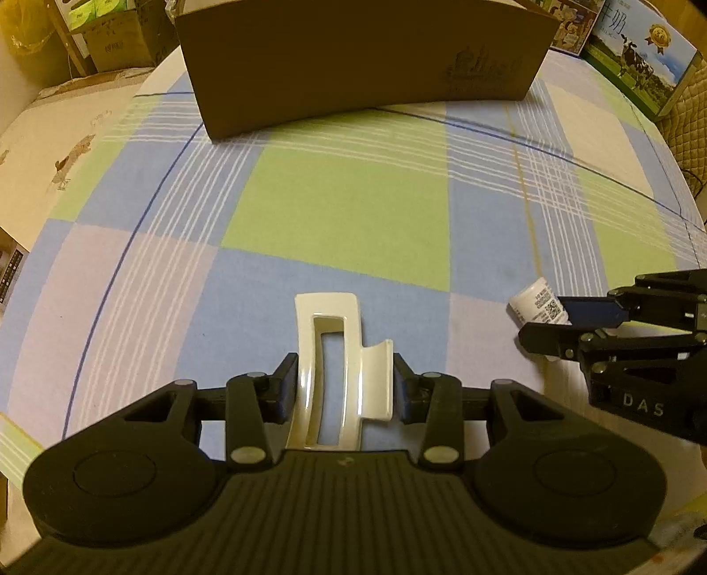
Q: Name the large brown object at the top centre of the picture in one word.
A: Box
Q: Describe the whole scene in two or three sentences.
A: A black gripper at the bottom of the view has its jaws on either side of a glossy white object, above a surface covered with a blue, green and pale checked cloth. On the right, another black gripper marked DAS is at a small white cylindrical item with a printed code on it. A brown cardboard box sits at the far side, with colourful printed packaging near the top right corner.
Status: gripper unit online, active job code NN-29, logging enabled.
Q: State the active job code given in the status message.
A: The active job code is NN-29.
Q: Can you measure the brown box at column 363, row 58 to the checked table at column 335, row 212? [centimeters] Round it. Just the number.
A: 13
